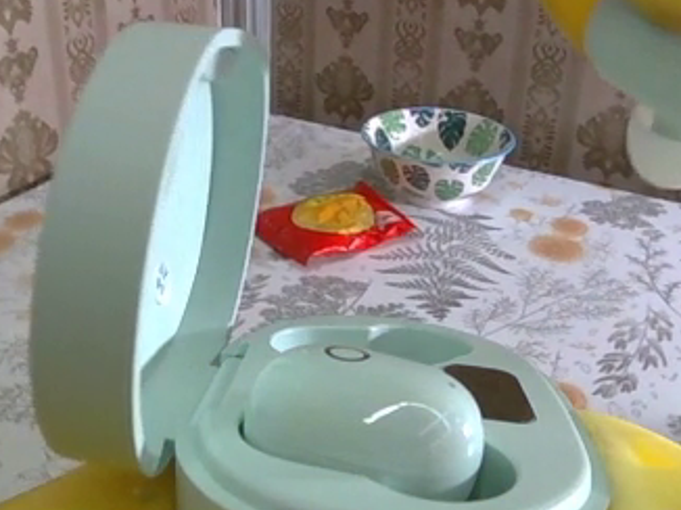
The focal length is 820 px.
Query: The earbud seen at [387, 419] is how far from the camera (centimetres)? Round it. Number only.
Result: 7
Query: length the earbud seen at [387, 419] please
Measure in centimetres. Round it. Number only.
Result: 2
